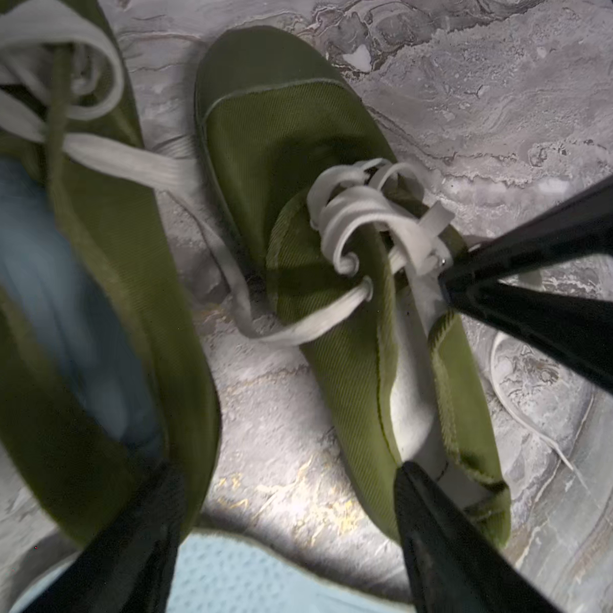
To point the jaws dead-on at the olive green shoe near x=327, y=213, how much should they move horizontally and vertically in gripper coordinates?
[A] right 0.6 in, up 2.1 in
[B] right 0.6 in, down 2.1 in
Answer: A
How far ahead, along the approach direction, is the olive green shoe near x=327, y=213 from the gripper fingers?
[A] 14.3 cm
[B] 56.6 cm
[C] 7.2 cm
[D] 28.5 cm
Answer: C
